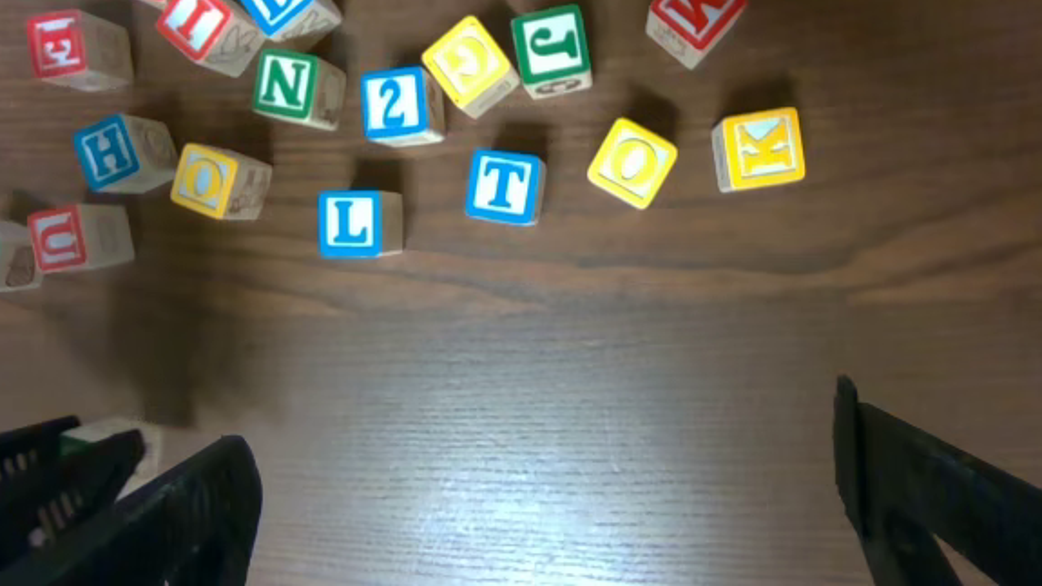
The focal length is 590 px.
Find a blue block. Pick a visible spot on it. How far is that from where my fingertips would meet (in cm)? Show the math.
Where the fingertips would meet: at (527, 472), depth ≈ 9.5 cm
Blue block: at (504, 195), depth ≈ 26.0 cm
Ahead = object depth - fingertip depth = 26.0 - 9.5 = 16.5 cm
Right of the fingertips ≈ -1.0 cm
Down from the fingertips ≈ -6.2 cm
Distance = √(ahead² + right² + down²) = √(16.5² + (-1.0)² + (-6.2)²) = 17.7 cm
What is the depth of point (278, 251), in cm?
31.0
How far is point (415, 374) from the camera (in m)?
0.303
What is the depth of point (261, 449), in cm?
31.8
